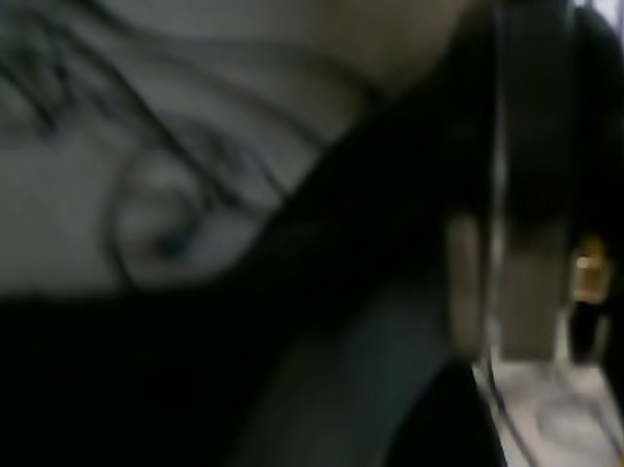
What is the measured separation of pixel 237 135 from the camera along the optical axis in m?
0.768

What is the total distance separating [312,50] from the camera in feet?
2.383

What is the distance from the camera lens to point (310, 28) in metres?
0.717

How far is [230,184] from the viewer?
79.2 centimetres

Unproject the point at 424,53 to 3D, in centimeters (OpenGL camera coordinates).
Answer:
(9.9, 16.0, -72.5)

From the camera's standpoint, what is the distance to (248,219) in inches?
31.87

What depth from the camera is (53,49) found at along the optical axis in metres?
0.732

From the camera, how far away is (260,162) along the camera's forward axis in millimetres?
781

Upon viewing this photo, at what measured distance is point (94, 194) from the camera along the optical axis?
800 millimetres

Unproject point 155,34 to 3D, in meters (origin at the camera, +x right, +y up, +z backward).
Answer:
(-0.126, 0.168, -0.723)

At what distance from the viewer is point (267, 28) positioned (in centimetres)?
71.7

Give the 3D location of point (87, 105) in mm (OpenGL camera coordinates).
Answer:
(-183, 112, -757)
